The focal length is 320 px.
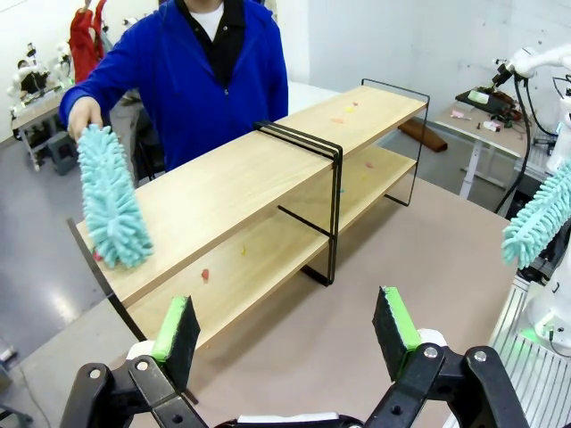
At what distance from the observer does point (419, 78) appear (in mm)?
3136

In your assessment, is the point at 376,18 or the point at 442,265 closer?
the point at 442,265

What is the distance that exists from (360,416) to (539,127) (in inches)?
95.50

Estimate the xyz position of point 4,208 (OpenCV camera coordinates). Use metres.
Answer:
(-2.981, -0.112, 2.506)

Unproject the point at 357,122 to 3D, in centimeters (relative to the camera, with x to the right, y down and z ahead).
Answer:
(15.3, -20.4, 65.5)

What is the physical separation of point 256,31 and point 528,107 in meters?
2.648

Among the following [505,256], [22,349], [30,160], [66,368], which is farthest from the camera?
[30,160]

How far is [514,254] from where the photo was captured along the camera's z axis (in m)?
0.437

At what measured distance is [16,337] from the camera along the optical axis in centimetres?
144.8

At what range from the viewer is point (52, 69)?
10.286 ft

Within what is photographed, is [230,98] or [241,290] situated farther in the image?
[230,98]

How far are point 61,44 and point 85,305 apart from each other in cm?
358.5

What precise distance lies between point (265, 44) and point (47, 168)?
3.573m

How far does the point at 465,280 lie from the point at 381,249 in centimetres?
24.3

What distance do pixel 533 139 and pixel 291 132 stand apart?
2030 millimetres

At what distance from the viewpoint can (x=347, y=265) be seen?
800mm

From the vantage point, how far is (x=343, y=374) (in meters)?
0.584

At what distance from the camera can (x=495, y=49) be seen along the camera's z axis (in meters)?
2.411

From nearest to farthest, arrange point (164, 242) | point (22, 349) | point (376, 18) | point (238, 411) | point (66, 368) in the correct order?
point (164, 242) → point (238, 411) → point (66, 368) → point (22, 349) → point (376, 18)

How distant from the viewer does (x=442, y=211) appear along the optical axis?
0.938 metres

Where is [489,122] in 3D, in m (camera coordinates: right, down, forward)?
(1.270, -0.599, 1.674)

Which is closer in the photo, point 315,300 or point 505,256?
point 505,256

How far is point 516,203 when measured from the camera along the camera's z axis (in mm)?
2023
